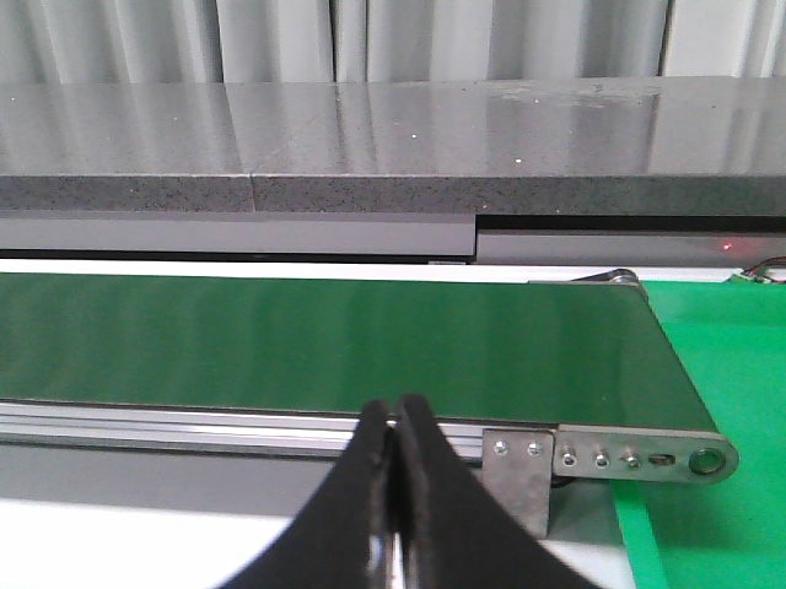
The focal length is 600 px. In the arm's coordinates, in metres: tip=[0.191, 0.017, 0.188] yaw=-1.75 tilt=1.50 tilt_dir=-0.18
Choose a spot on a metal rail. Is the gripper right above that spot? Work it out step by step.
Metal rail: pixel (221, 422)
Going straight down, the gripper lands: below the picture
Offset right in the picture ≈ -0.092 m
Offset up in the picture ≈ 0.159 m
Picture right, in the arm's axes = (cos(yaw), sin(yaw)) = (cos(-1.75), sin(-1.75)) = (-0.178, -0.984)
Picture up, in the arm's axes = (-sin(yaw), cos(yaw)) = (0.984, -0.178)
Move = offset right · picture right + offset up · picture up = -0.092 · (-0.178, -0.984) + 0.159 · (0.984, -0.178) = (0.173, 0.062) m
Target = tip + move = (0.191, 0.017) + (0.173, 0.062) = (0.364, 0.079) m
Distance to move = √(0.173² + 0.062²) = 0.184 m
Lined up (within 0.02 m)? 0.184 ≥ 0.02, so no
